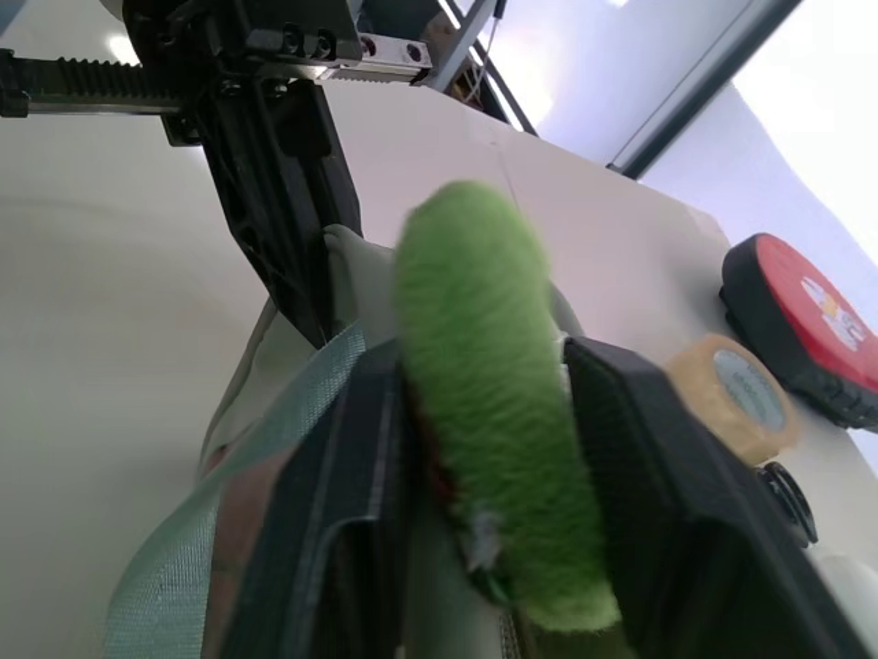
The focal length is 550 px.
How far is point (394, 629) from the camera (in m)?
0.064
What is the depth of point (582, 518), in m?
0.072
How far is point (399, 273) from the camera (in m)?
0.084
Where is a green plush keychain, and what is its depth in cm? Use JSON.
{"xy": [494, 413], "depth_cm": 7.5}
